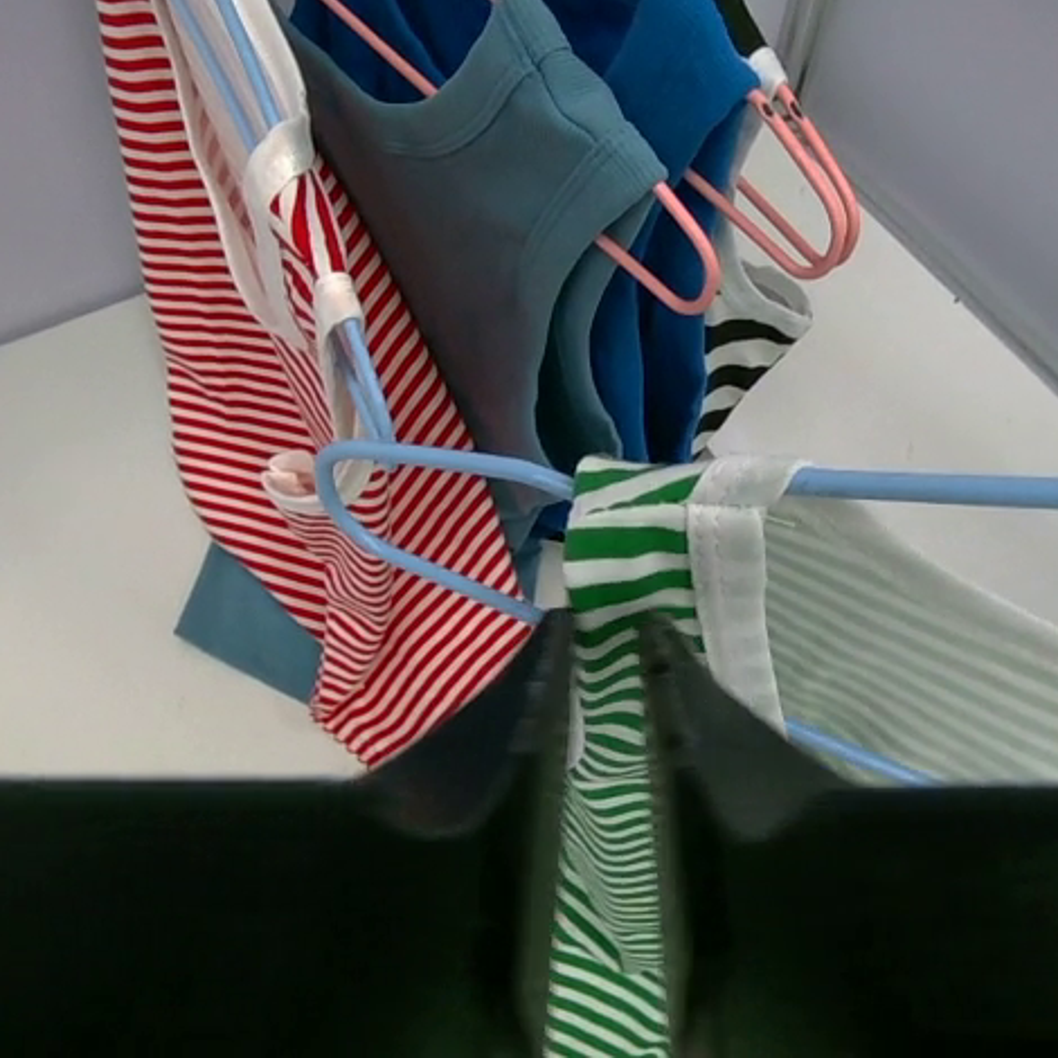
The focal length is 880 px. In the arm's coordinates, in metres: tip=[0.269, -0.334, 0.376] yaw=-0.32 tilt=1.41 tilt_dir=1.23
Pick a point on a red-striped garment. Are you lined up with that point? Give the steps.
Red-striped garment: pixel (408, 647)
Where the gripper would land if lowered vertically: (613, 639)
Gap right in the picture ≈ -0.085 m
Gap up in the picture ≈ 0.129 m
Picture right, in the arm's axes = (cos(yaw), sin(yaw)) = (cos(-0.32), sin(-0.32)) = (0.949, -0.315)
Picture up, in the arm's axes = (-sin(yaw), cos(yaw)) = (0.315, 0.949)
Move = gap right × picture right + gap up × picture up = -0.085 × (0.949, -0.315) + 0.129 × (0.315, 0.949) = (-0.040, 0.149) m
New position = tip + move = (0.269, -0.334) + (-0.040, 0.149) = (0.229, -0.185) m
Length of the move = √((-0.040)² + 0.149²) = 0.154 m
Lined up (within 0.02 m)? 0.154 ≥ 0.02, so no
